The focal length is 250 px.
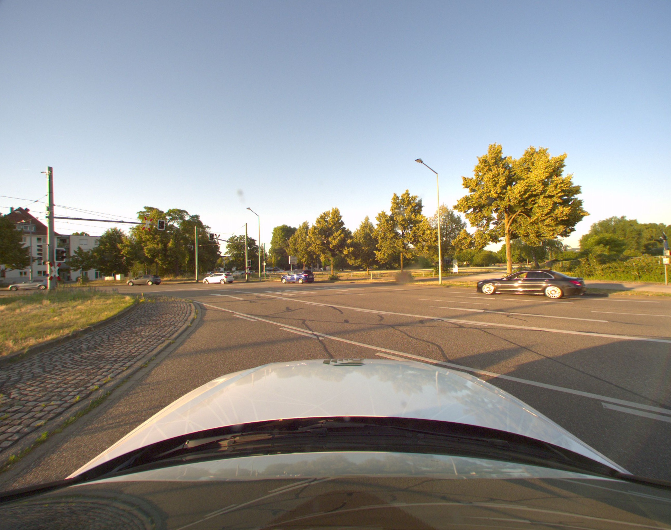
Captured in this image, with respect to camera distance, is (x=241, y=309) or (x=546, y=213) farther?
(x=546, y=213)

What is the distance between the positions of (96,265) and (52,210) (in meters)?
35.3

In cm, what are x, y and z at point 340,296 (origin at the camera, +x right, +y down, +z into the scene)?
(-1, 181, 1387)

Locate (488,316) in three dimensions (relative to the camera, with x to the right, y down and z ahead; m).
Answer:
(4.61, 1.63, 7.80)

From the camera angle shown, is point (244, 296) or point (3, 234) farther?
point (3, 234)

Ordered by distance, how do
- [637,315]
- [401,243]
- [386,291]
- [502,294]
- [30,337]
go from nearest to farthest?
[30,337] → [637,315] → [502,294] → [386,291] → [401,243]

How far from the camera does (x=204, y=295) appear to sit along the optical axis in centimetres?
1626

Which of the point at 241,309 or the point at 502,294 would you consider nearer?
the point at 241,309

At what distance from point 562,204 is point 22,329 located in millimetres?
25563

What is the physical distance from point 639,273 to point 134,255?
5864 centimetres

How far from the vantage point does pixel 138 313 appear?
8.82 m

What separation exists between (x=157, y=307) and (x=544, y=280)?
1777cm

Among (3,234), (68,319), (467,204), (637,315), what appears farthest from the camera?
(3,234)

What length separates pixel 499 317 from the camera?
7654 millimetres

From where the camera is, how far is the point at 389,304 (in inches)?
415

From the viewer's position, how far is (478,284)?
20067 mm

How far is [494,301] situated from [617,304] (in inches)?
172

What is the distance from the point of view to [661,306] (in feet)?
31.3

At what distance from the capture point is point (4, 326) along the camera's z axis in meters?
6.36

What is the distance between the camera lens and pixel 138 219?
4093cm

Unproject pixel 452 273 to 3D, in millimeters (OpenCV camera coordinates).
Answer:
(14449, 1279, 32257)

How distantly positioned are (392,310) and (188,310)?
25.3ft

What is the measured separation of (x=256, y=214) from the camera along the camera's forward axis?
119 feet
